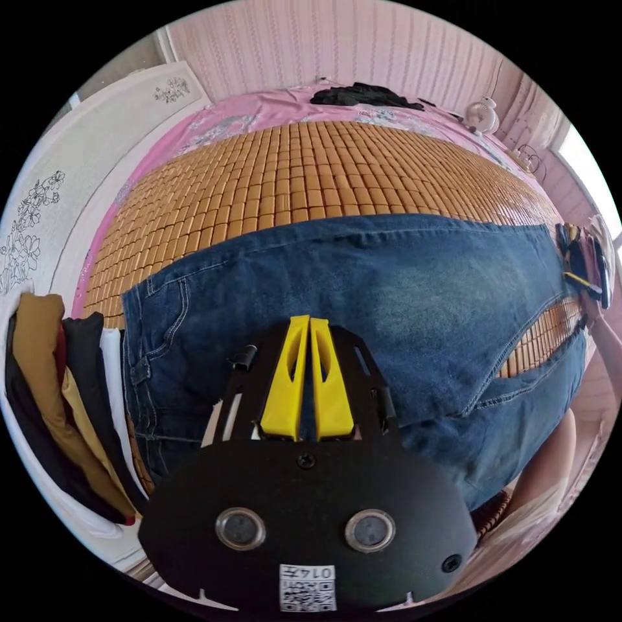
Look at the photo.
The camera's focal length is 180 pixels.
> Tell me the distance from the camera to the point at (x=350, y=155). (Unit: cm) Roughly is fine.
27 centimetres.
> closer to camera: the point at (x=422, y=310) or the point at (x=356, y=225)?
The point at (x=422, y=310).
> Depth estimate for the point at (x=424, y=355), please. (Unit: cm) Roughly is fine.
16 centimetres.
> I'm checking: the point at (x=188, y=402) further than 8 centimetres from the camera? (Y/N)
Y.
